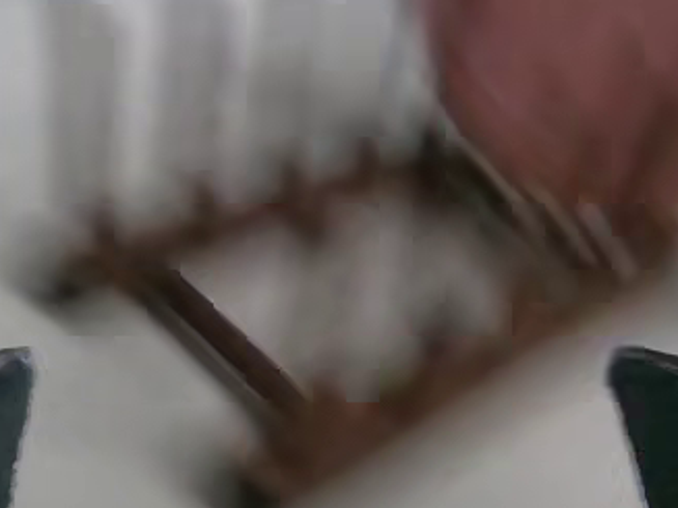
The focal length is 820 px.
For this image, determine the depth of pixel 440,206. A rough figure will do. 328 millimetres
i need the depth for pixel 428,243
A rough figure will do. 311 millimetres
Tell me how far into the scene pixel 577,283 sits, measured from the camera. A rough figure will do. 286 millimetres
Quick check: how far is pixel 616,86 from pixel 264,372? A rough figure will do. 150 millimetres
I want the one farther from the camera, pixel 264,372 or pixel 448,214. pixel 448,214
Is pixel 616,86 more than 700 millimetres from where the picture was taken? no
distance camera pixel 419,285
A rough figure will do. 288 millimetres
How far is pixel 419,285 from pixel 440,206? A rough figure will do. 51 millimetres
